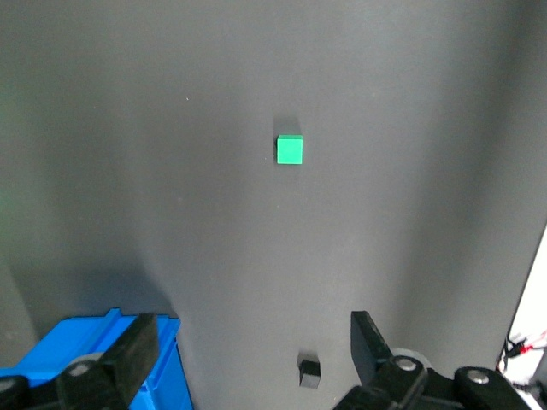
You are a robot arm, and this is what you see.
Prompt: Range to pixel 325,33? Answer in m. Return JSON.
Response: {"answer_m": 0.433}

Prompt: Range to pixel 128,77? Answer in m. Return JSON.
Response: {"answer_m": 0.472}

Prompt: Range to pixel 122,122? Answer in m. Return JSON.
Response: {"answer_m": 0.498}

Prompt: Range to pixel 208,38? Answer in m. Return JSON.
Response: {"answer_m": 0.446}

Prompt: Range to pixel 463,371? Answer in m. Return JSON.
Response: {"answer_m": 0.100}

